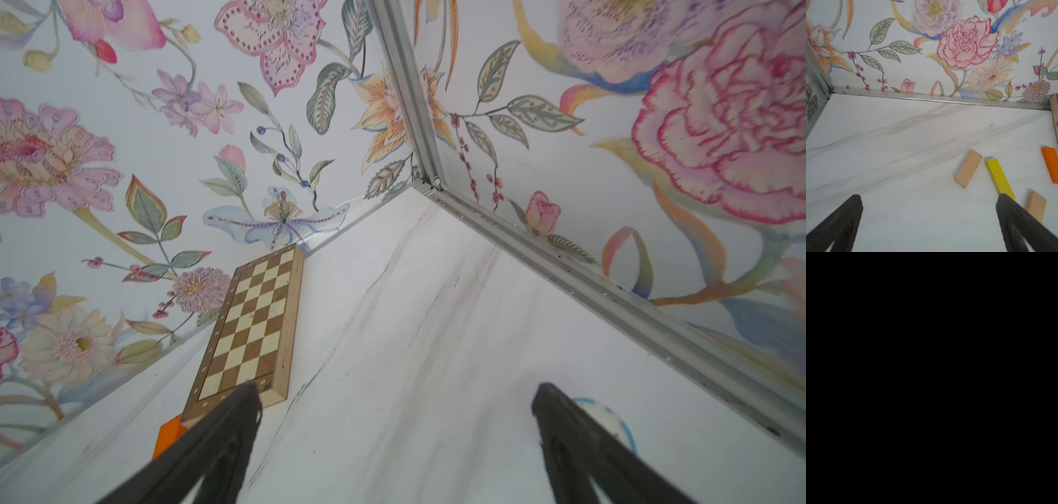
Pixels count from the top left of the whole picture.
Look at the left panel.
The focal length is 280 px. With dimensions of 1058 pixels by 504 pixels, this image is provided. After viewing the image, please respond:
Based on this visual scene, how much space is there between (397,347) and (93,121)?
18.02 inches

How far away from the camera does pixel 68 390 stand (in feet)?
1.517

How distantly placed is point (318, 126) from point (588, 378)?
0.475 m

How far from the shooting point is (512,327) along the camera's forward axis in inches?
11.43

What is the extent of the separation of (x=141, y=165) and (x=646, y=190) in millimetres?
598

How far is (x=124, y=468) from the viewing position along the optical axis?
13.36 inches

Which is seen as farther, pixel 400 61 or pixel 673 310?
pixel 400 61

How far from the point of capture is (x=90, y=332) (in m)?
0.447

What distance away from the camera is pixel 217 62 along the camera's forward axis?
0.381 meters

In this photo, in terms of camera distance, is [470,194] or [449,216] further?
[470,194]

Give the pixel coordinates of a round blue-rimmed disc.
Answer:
[611,424]

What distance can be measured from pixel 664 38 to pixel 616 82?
0.123 ft

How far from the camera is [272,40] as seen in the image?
39.6 centimetres

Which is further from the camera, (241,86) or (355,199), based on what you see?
(355,199)

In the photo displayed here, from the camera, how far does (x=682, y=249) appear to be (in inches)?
9.75

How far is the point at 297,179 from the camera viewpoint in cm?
50.0

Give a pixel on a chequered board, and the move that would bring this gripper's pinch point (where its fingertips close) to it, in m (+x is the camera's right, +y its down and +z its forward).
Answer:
(251, 331), offset (-0.191, 0.062, 0.282)

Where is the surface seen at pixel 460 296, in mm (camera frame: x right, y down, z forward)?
(81, 60, 338)

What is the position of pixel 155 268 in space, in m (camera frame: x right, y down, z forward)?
(-0.384, 0.040, 0.455)
